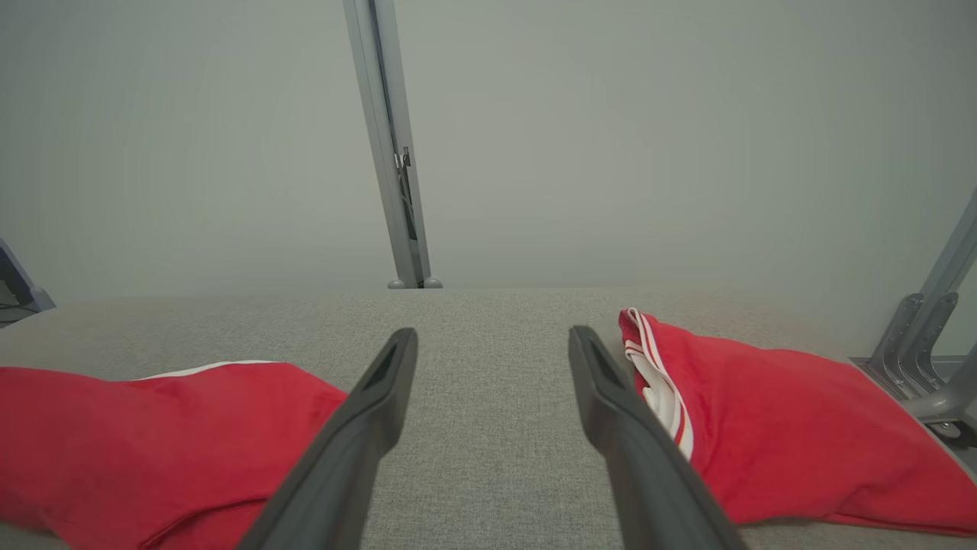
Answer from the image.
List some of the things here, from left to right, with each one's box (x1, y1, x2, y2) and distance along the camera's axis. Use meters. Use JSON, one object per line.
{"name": "red cloth garment", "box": [0, 361, 346, 550], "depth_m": 0.202}
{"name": "grey metal post", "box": [343, 0, 421, 288], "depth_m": 0.579}
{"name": "grey metal post", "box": [374, 0, 441, 288], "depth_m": 0.607}
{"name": "red cloth garment", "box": [619, 309, 977, 536], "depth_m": 0.238}

